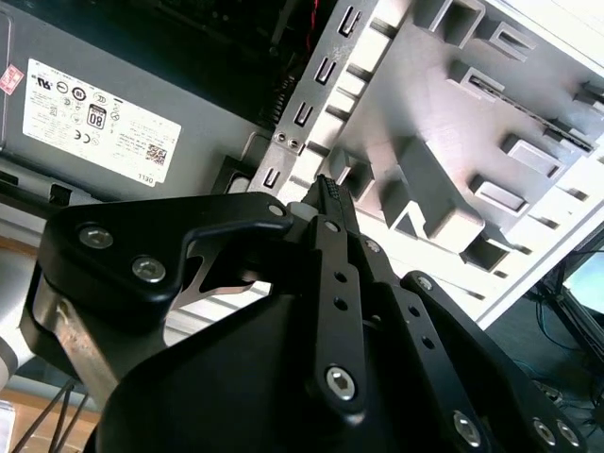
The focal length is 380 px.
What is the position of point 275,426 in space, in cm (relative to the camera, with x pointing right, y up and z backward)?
(-0.4, -3.3, -6.1)

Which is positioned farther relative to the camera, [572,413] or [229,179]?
[572,413]

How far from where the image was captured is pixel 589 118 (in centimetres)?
33.5

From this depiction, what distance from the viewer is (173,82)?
0.608ft

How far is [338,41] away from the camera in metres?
0.159

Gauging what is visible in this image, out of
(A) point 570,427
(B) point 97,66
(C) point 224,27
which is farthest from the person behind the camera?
(C) point 224,27

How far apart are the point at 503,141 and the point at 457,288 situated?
19.1cm

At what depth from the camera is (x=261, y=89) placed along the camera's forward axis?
0.846 feet

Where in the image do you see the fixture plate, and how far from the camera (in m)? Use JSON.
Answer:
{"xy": [444, 124], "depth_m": 0.343}

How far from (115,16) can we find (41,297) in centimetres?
22.3

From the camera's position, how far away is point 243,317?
8.1cm

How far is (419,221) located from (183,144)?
10.92 inches

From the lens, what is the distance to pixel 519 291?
1.503 ft

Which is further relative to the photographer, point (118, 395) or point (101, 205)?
point (101, 205)

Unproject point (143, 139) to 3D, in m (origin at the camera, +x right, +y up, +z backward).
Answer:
(-0.084, 0.045, -0.200)

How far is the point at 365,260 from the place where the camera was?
0.118 m

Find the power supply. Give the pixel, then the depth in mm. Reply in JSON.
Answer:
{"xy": [95, 124], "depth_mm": 196}

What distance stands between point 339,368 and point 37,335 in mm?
72

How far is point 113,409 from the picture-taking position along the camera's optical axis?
0.055 meters
